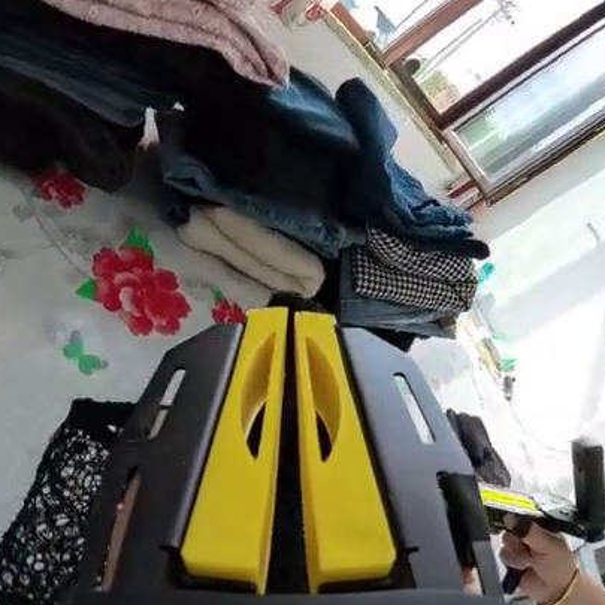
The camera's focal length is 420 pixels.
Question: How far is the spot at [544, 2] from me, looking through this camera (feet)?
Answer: 6.0

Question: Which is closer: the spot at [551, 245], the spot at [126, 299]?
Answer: spot at [126, 299]

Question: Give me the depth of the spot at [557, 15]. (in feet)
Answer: 6.2

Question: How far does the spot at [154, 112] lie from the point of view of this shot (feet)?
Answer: 2.4

